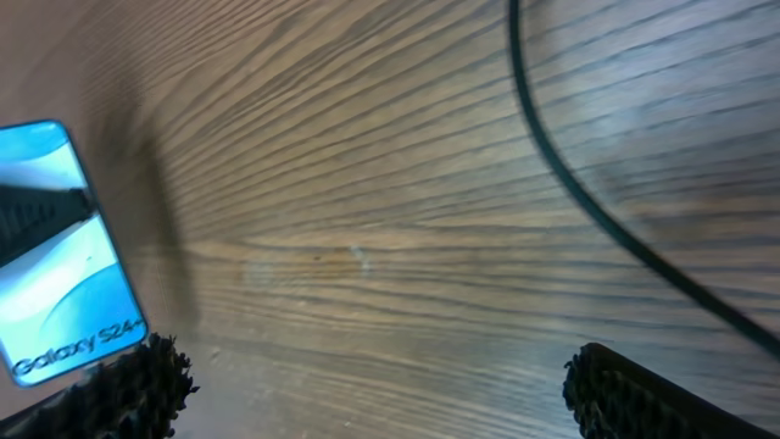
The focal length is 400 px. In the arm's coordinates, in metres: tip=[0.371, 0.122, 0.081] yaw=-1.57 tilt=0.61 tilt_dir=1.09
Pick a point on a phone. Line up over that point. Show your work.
Phone: at (71, 316)
Going straight down, the gripper lands at: (496, 270)
Offset right in the picture ≈ -0.247 m
Offset up in the picture ≈ -0.053 m
Picture right, in the arm's axes = (cos(yaw), sin(yaw)) = (cos(-1.57), sin(-1.57)) = (0.001, -1.000)
Picture up, in the arm's axes = (-sin(yaw), cos(yaw)) = (1.000, 0.001)
Move = offset right × picture right + offset up × picture up = -0.247 × (0.001, -1.000) + (-0.053) × (1.000, 0.001) = (-0.053, 0.247) m
Target = tip + move = (0.371, 0.122) + (-0.053, 0.247) = (0.318, 0.369) m
Length of the move = √((-0.053)² + 0.247²) = 0.253 m
Lined up before moving (within 0.02 m)? 0.253 ≥ 0.02, so no
